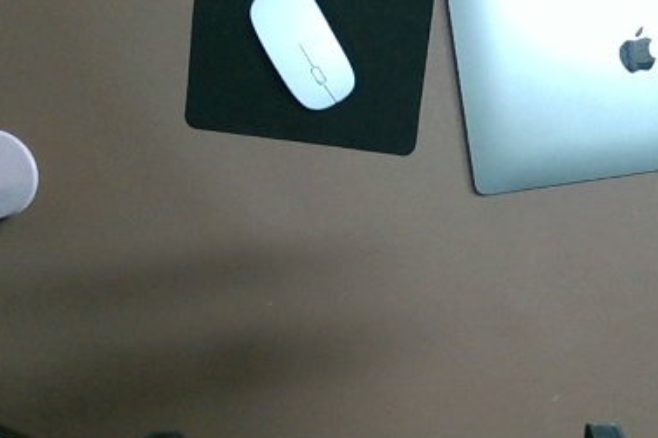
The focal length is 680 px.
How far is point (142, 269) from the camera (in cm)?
62.2
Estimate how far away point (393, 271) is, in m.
0.616
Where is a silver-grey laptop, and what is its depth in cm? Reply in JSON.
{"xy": [637, 47], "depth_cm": 57.8}
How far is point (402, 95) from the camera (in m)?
0.593
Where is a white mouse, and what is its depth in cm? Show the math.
Pixel: (292, 27)
Edges: (273, 61), (331, 29)
Size in pixels = √((331 − 273)² + (61 − 29)²) = 66 px
True size ≈ 5.6 cm
Depth = focal length × true size / size in pixels = 680 × 5.6 / 66 = 57.7 cm
